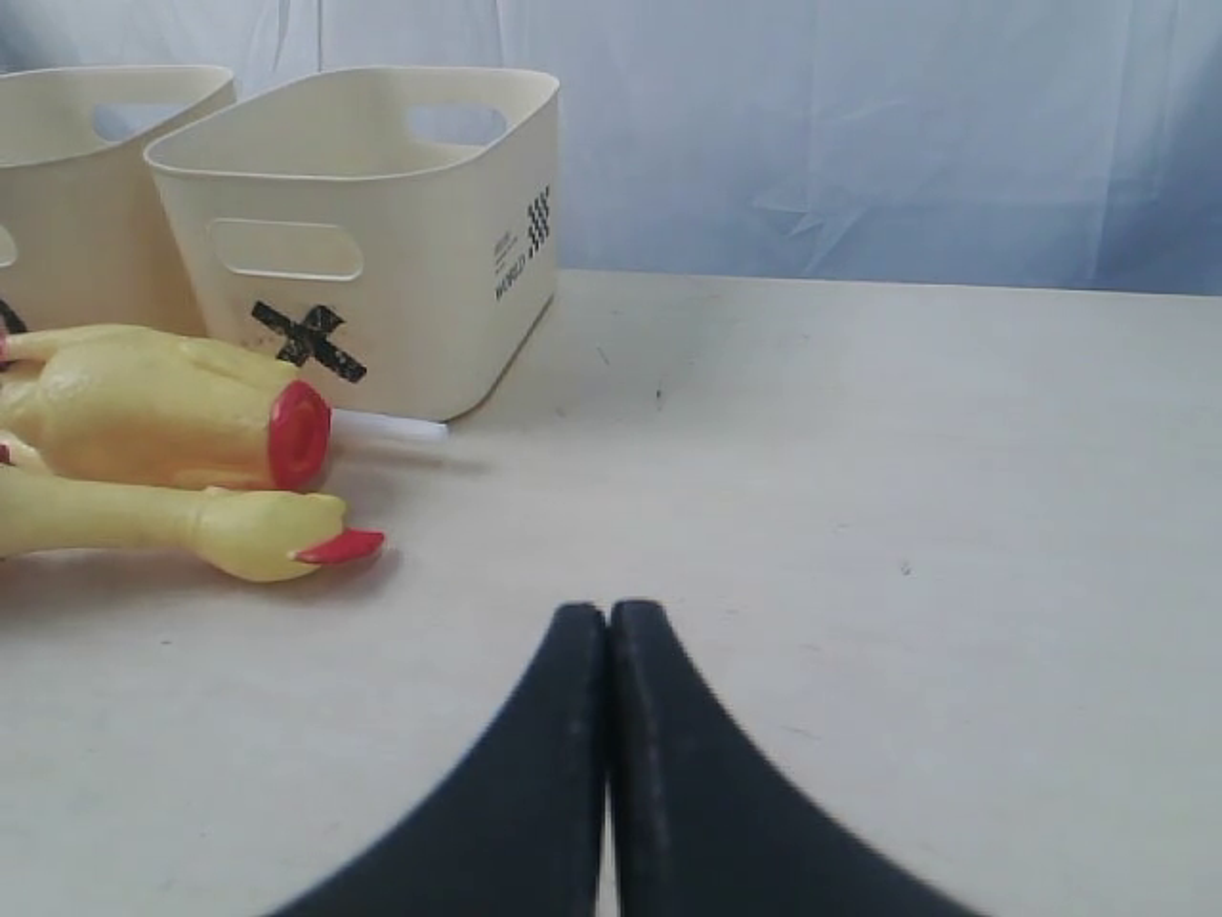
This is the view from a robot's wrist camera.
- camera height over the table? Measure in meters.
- It's 0.275m up.
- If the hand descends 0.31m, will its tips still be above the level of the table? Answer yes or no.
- no
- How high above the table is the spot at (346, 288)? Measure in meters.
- Its height is 0.089m.
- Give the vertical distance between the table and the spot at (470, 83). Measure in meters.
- It's 0.131m up.
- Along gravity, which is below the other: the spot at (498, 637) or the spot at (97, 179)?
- It's the spot at (498, 637).
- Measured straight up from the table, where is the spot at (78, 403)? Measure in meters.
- It's 0.071m up.
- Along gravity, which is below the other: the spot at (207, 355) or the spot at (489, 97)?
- It's the spot at (207, 355).
